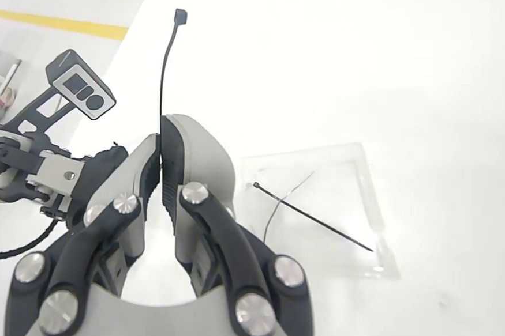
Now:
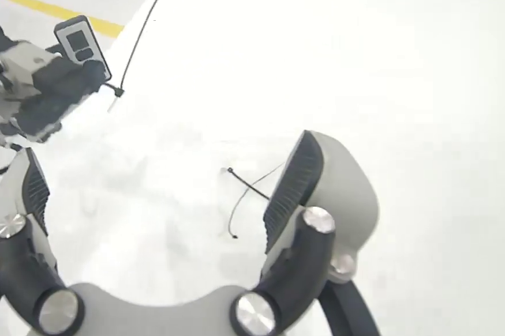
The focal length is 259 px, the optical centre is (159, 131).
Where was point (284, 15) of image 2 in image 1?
[292, 2]
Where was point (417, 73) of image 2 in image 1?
[459, 52]
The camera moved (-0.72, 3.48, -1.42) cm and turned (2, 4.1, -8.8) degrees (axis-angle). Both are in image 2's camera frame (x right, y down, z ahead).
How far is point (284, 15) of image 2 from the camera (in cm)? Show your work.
In image 1: (292, 2)
Lens distortion: small
Without the rotation = (292, 2) rotated by (-2, -4.1, 8.8) degrees = (284, 37)
Parallax in y = 37 − 15 = 22 px
Pixels from centre = 37 − 131 = -94 px
Depth = (focal length × move down − pixels from centre × move ahead) ÷ parallax = (259 × 3.48 − (-94) × (-1.42)) ÷ 22 = (901.32 − 133.48) ÷ 22 = 767.84 ÷ 22 = 34.9 cm
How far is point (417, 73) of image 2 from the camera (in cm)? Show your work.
In image 1: (459, 52)
Lens distortion: small
Without the rotation = (459, 52) rotated by (-2, -4.1, 8.8) degrees = (424, 109)
Parallax in y = 109 − 73 = 36 px
Pixels from centre = 109 − 131 = -22 px
Depth = (focal length × move down − pixels from centre × move ahead) ÷ parallax = (259 × 3.48 − (-22) × (-1.42)) ÷ 36 = (901.32 − 31.24) ÷ 36 = 870.08 ÷ 36 = 24.2 cm
